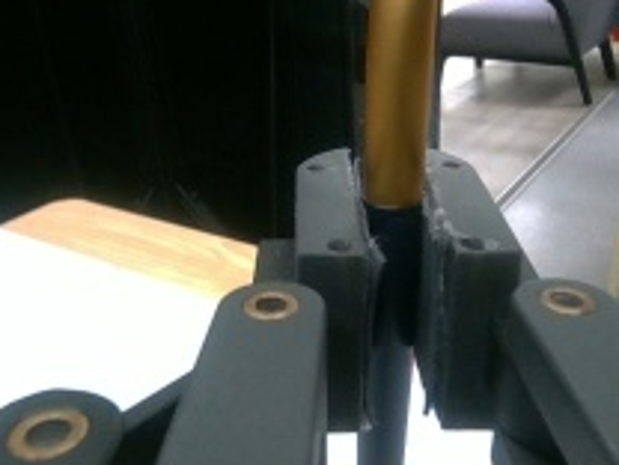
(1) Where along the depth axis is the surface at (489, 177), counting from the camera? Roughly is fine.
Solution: It's roughly 237 centimeters from the lens.
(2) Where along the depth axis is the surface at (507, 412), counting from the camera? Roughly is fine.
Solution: It's roughly 8 centimeters from the lens.
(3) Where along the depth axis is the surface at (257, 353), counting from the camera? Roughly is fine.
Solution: It's roughly 7 centimeters from the lens.
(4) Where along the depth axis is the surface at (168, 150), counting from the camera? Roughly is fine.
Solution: It's roughly 151 centimeters from the lens.
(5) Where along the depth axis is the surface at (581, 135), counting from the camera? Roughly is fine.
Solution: It's roughly 273 centimeters from the lens.
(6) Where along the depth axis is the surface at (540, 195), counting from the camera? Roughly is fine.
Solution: It's roughly 220 centimeters from the lens.
